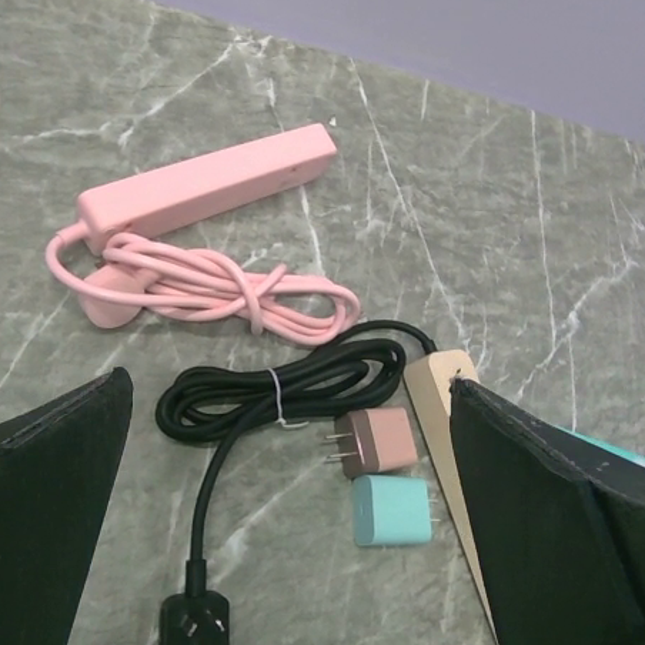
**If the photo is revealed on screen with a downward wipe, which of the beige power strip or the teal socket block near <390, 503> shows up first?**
the beige power strip

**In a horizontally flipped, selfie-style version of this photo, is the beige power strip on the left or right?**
left

